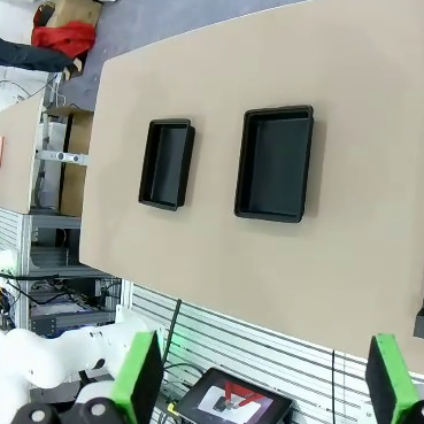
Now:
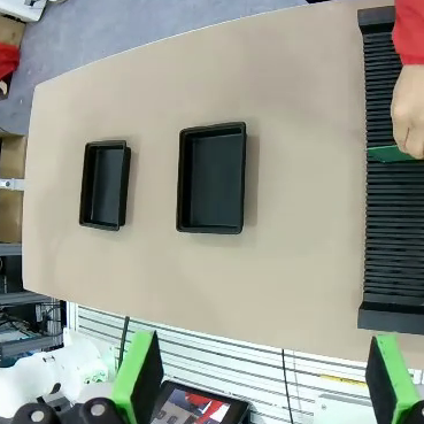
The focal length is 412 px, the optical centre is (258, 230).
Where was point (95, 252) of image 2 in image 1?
[152, 231]
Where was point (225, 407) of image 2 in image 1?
[268, 402]
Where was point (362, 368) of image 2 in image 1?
[413, 378]
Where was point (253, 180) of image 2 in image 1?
[317, 168]
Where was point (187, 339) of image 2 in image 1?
[238, 328]
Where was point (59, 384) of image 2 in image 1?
[103, 360]
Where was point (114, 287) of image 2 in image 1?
[167, 268]
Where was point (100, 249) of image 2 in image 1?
[157, 229]
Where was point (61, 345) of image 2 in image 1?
[113, 321]
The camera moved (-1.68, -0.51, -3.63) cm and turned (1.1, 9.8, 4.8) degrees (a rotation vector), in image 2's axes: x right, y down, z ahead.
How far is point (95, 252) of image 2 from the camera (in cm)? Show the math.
Match in image 1: (152, 231)
Lens distortion: too large to triangulate
Depth: about 89.2 cm
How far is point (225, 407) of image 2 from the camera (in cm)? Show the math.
Match in image 1: (268, 402)
Lens distortion: too large to triangulate
Depth: about 85.6 cm
